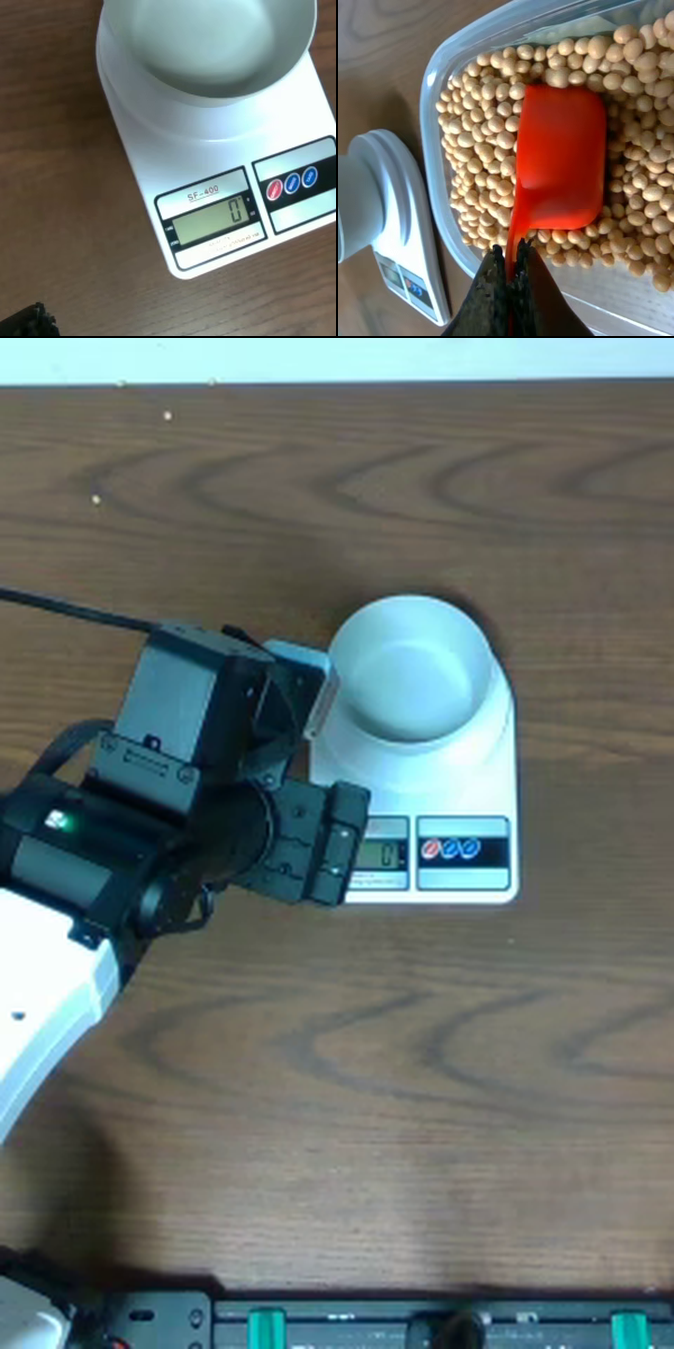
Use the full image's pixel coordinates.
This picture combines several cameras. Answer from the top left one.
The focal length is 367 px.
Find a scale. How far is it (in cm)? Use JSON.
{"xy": [220, 146], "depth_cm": 25.5}
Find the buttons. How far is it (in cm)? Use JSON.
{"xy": [291, 183], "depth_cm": 26.6}
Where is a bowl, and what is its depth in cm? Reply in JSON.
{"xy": [208, 45], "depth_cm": 24.4}
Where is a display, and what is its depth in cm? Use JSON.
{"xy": [211, 216], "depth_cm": 25.5}
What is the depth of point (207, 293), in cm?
26.8
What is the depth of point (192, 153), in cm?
25.1
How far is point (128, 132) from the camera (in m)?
0.243
